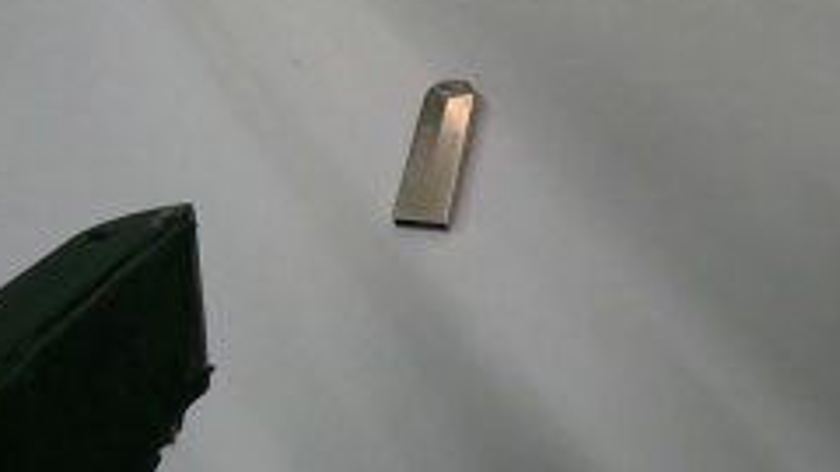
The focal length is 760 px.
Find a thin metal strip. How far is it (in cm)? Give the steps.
Location: (449, 110)
Opposite edges: (409, 147), (464, 161)
Apparent size = √((464 − 409)² + (161 − 147)²) = 57 px
Actual size ≈ 1.3 cm
Distance from the camera = focal length × actual size / apparent size = 760 × 1.3 / 57 = 17.3 cm
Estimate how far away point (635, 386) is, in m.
0.139
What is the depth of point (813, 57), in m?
0.175
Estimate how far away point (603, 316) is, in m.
0.148
